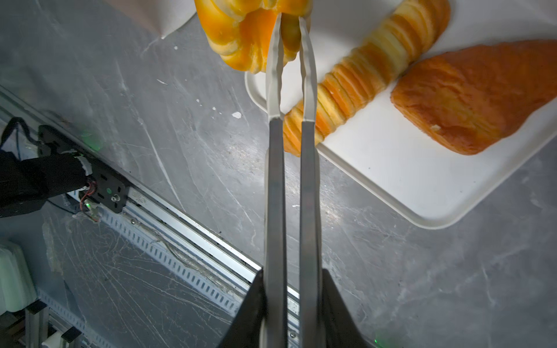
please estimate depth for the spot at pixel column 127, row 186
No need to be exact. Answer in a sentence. Its depth is about 0.35 meters.
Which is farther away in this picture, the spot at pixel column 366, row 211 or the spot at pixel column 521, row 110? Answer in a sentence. The more distant is the spot at pixel column 366, row 211.
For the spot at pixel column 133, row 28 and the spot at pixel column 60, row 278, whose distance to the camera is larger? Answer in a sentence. The spot at pixel column 60, row 278 is further.
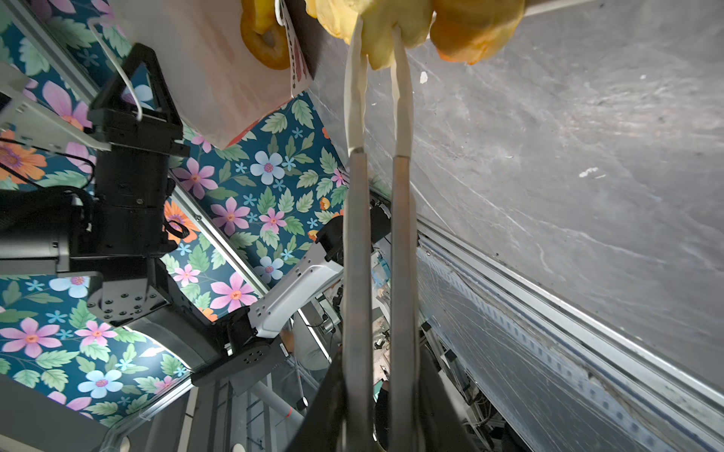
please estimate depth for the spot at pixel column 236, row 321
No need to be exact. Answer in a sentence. Its depth is about 0.47 meters.
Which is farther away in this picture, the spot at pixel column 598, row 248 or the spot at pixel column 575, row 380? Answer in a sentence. The more distant is the spot at pixel column 575, row 380.
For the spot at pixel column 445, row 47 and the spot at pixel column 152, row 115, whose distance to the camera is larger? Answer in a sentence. The spot at pixel column 152, row 115 is further.
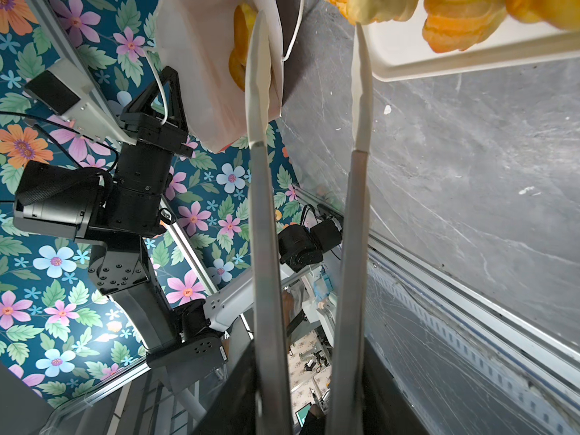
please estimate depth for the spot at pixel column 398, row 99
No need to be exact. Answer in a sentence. Its depth is about 0.24 meters.
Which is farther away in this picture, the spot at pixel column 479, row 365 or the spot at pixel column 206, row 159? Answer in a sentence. The more distant is the spot at pixel column 206, row 159.
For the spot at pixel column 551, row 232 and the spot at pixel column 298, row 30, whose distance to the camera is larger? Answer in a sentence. The spot at pixel column 298, row 30 is further.
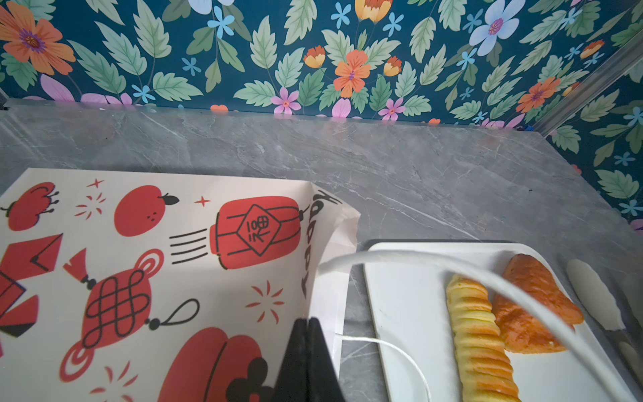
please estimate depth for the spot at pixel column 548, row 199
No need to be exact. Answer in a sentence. Its depth is about 0.46 meters.
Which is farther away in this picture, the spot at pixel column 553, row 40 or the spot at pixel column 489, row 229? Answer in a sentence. The more distant is the spot at pixel column 553, row 40.
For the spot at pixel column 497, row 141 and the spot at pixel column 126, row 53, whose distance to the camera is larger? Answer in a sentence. The spot at pixel column 497, row 141 is further.
